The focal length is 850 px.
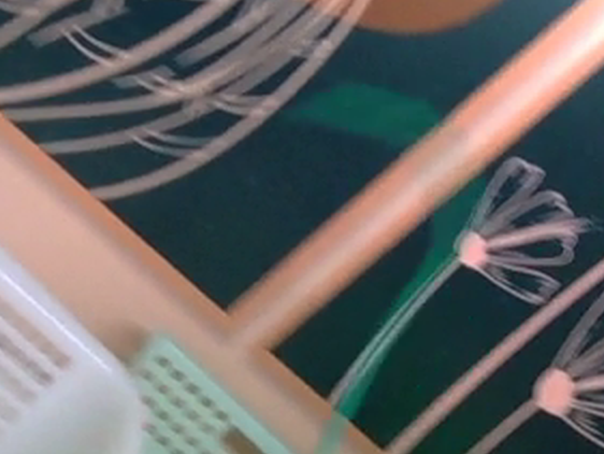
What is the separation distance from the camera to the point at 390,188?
23.82 inches

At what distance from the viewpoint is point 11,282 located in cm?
45.6

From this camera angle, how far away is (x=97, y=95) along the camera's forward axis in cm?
56.6

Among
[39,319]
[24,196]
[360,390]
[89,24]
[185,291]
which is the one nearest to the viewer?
[39,319]

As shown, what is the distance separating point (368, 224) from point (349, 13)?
151mm

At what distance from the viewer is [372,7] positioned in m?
0.56

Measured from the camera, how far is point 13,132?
571 mm

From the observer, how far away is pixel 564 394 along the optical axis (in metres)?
0.68

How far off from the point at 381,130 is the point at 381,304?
135mm

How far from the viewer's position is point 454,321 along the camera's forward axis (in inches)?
25.59

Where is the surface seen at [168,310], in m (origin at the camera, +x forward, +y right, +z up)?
(0.629, -0.099, -0.062)

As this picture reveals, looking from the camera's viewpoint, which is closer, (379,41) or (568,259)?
(379,41)

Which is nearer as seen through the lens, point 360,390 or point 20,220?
point 20,220

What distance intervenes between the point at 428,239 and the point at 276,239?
111 mm

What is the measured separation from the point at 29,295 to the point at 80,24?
7.47 inches

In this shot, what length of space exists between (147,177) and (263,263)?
105 millimetres

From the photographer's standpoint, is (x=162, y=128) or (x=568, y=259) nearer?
(x=162, y=128)

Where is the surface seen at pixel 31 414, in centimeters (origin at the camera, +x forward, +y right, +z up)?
(46.9, -15.0, -10.3)

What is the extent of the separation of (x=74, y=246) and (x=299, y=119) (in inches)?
7.23

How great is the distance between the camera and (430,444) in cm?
69.3

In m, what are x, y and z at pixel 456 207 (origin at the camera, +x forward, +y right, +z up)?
(0.613, 0.111, 0.014)

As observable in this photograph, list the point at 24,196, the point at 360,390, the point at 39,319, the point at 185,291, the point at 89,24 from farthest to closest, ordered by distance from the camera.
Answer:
the point at 360,390, the point at 185,291, the point at 24,196, the point at 89,24, the point at 39,319

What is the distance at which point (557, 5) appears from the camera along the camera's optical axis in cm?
56.1
